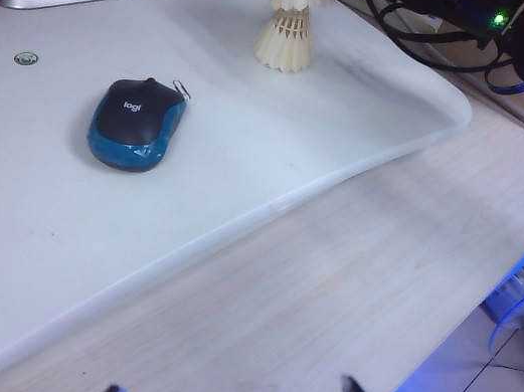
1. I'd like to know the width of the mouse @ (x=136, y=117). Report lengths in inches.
Around 2.1 inches across.
